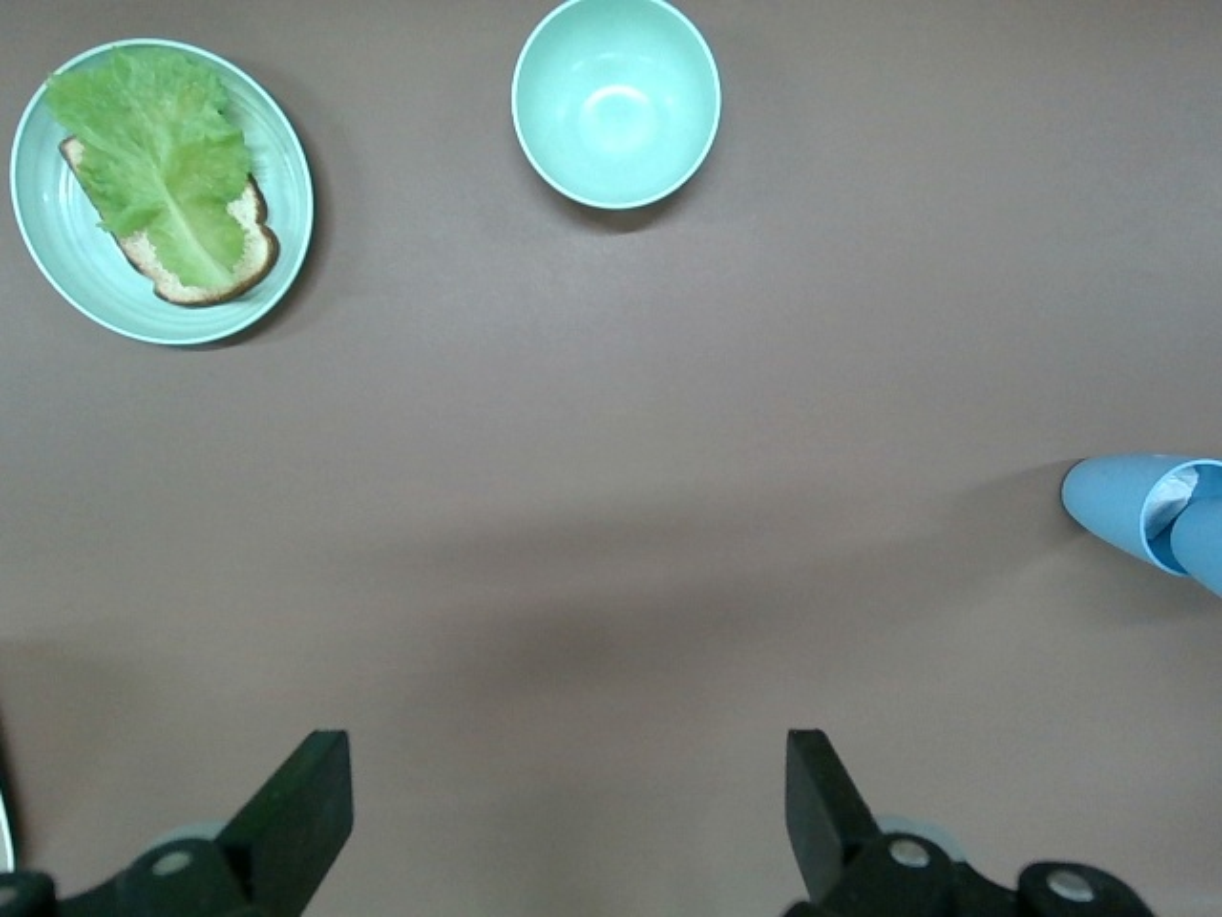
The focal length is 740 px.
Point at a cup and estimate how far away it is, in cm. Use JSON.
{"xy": [1127, 497], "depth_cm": 49.9}
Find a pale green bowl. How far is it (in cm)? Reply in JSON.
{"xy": [617, 86], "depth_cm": 51.3}
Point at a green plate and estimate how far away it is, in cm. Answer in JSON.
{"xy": [79, 256], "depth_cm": 51.7}
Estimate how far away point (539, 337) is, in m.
0.549
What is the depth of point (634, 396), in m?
0.558
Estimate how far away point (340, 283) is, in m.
0.539
